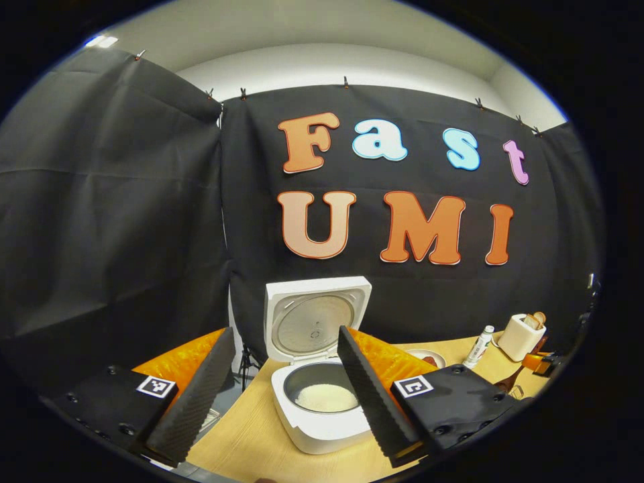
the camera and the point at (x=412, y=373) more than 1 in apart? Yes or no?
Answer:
Yes.
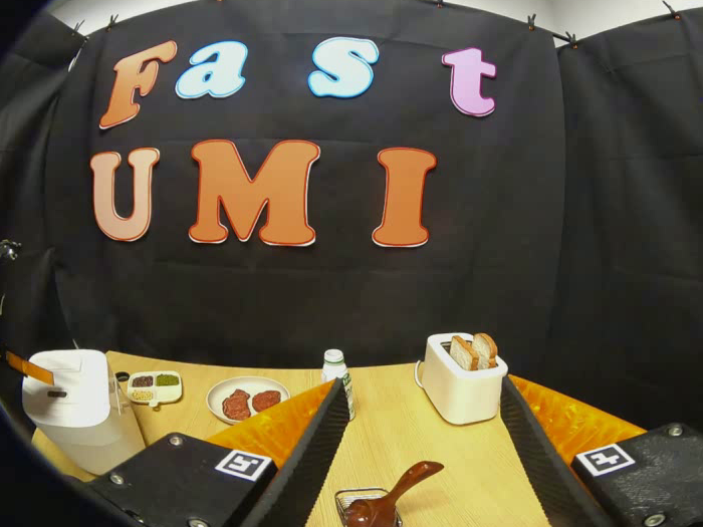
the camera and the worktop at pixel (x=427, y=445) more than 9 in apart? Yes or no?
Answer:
Yes.
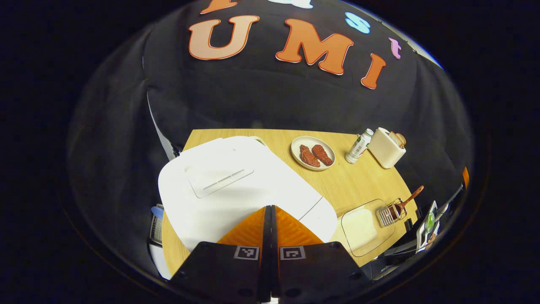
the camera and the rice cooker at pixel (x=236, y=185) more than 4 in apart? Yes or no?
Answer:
Yes.
